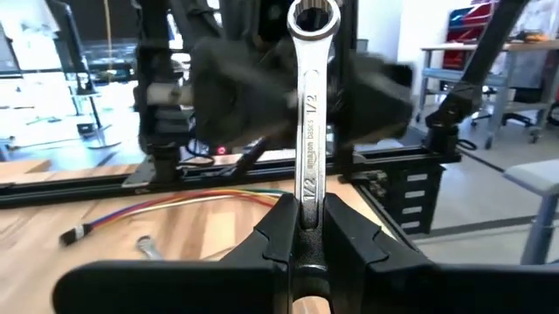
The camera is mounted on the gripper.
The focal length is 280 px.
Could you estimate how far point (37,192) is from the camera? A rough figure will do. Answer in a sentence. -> It's about 555 millimetres away.
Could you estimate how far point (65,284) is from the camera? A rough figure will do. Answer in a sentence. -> It's about 35 millimetres away.
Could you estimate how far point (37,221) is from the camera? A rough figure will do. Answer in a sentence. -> It's about 484 millimetres away.
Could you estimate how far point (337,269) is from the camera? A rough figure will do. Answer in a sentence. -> It's about 82 millimetres away.
